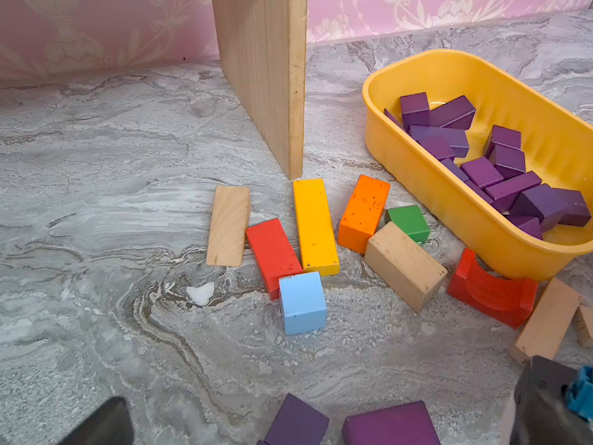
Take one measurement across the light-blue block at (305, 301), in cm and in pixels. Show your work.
Real span ≈ 3.0 cm
Edge pixels: (282, 307), (324, 298)
Apparent span = √((324 − 282)² + (307 − 298)²) = 43 px
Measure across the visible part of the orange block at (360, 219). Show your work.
Real span ≈ 6.3 cm
Edge pixels: (348, 248), (377, 180)
Apparent span = √((377 − 348)² + (248 − 180)²) = 74 px
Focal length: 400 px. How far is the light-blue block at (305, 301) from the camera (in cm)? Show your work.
Depth = focal length × real span / apparent span = 400 × 3.0 / 43 = 27.9 cm
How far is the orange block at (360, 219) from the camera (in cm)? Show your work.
Depth = focal length × real span / apparent span = 400 × 6.3 / 74 = 34.1 cm
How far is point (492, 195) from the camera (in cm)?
35.5
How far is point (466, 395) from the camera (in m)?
0.276
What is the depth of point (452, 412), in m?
0.268
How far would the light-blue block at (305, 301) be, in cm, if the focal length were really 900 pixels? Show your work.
Depth = focal length × real span / apparent span = 900 × 3.0 / 43 = 62.8 cm
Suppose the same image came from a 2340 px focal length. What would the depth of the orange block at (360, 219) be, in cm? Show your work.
Depth = focal length × real span / apparent span = 2340 × 6.3 / 74 = 199.2 cm
